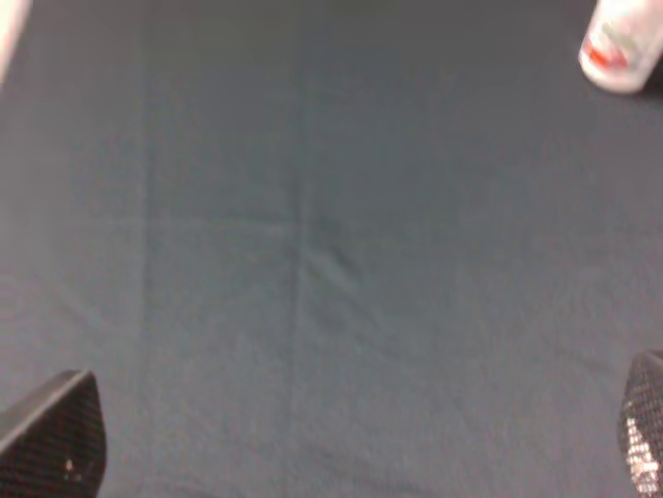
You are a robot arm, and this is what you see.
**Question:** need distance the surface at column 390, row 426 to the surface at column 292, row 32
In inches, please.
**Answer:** 12.8 in

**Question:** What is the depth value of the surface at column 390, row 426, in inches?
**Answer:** 13.9 in

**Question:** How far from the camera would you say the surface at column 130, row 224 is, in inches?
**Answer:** 16.4 in

